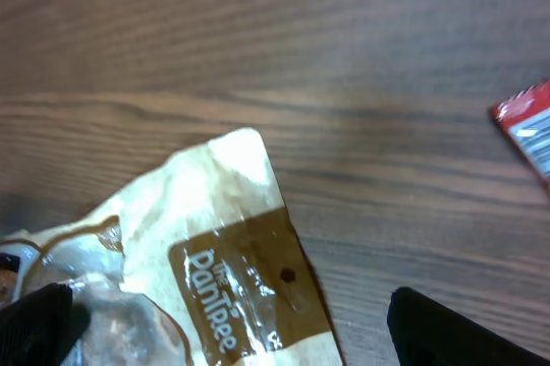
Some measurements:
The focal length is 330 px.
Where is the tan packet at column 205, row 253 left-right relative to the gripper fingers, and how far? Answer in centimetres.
1.6cm to the left
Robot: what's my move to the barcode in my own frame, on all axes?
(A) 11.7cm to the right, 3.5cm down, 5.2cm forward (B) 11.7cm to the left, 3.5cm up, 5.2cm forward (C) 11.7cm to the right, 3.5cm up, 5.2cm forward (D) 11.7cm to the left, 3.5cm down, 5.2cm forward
(C)
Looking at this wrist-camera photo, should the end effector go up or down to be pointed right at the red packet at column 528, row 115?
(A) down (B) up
(B)
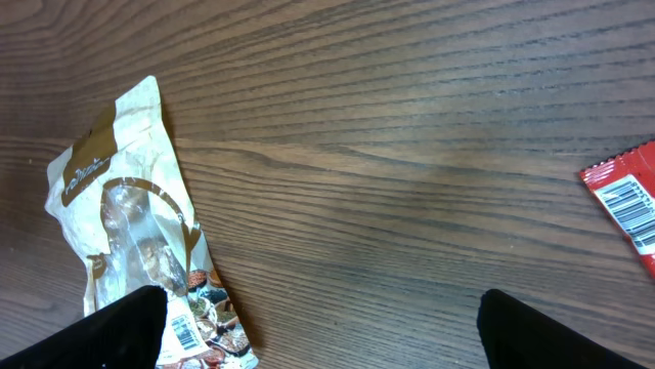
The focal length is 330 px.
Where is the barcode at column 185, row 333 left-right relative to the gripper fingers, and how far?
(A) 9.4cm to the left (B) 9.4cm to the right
(A)
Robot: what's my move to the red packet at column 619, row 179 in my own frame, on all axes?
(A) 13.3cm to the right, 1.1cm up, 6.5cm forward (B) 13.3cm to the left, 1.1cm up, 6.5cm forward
(A)
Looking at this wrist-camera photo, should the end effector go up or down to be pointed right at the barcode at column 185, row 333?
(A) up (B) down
(B)
